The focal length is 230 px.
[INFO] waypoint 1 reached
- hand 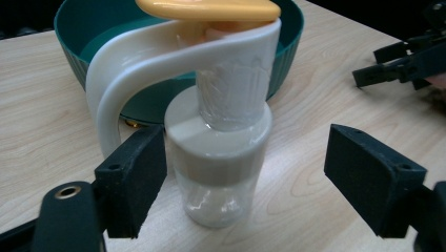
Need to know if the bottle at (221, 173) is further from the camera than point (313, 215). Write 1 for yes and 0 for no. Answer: 0
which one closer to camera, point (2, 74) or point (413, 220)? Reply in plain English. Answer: In the comparison between point (2, 74) and point (413, 220), the closer to the camera is point (413, 220).
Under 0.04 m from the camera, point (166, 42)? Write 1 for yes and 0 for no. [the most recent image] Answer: 0
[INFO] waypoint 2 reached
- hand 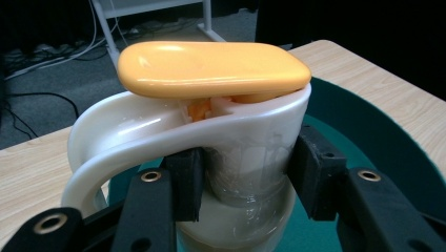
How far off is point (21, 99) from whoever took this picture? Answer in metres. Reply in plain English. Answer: The z-distance from the camera to point (21, 99) is 1.347 m.
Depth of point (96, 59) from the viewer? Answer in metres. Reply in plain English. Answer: By my estimate, point (96, 59) is 1.642 m from the camera.
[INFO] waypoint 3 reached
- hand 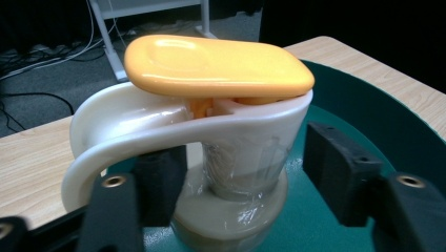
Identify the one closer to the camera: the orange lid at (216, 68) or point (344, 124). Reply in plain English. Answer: Of the orange lid at (216, 68) and point (344, 124), the one in front from the camera's view is the orange lid at (216, 68).
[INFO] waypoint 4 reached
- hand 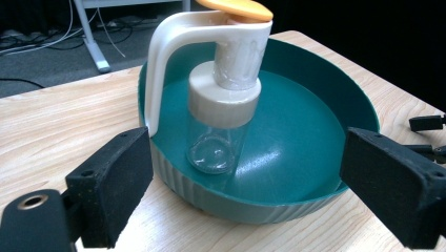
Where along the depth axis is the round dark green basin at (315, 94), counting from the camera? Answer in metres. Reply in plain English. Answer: The distance from the camera to the round dark green basin at (315, 94) is 0.359 m.
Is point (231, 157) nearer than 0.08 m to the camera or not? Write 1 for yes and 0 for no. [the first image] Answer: 0
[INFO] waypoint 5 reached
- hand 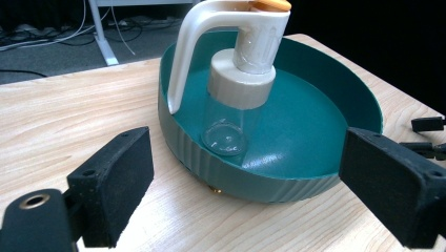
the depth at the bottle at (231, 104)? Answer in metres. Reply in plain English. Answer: The bottle at (231, 104) has a depth from the camera of 0.204 m.
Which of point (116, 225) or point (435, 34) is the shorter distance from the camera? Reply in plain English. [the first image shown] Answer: When point (116, 225) and point (435, 34) are compared by distance to the camera, the closer is point (116, 225).
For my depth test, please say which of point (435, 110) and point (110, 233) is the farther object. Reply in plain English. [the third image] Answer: Comparing point (110, 233) and point (435, 110), the more distant object is point (435, 110).
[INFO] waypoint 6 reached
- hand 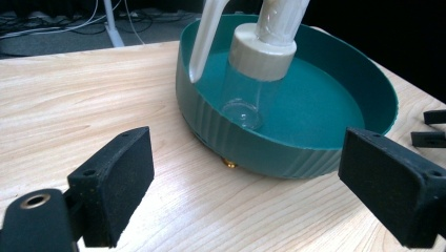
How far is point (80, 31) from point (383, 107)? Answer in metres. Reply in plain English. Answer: The direct distance between point (80, 31) and point (383, 107) works out to 1.982 m.
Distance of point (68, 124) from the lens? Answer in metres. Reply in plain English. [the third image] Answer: The range from the camera to point (68, 124) is 0.313 m.
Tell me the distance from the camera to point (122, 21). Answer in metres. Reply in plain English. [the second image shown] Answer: From where the picture was taken, point (122, 21) is about 1.894 m away.
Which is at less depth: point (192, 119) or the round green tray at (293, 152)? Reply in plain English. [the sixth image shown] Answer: Out of point (192, 119) and the round green tray at (293, 152), closest to the camera is the round green tray at (293, 152).
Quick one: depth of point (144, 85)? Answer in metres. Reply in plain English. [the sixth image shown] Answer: The scene depth at point (144, 85) is 0.351 m.
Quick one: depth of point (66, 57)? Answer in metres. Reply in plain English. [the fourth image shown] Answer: Point (66, 57) lies at roughly 1.522 m from the camera.
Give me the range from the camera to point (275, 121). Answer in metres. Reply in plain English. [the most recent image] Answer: The camera sees point (275, 121) at a depth of 0.302 m.
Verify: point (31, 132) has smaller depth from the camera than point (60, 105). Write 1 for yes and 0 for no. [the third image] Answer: 1
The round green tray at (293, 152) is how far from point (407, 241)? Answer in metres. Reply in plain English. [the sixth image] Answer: The segment joining point (407, 241) and the round green tray at (293, 152) has a length of 0.133 m.
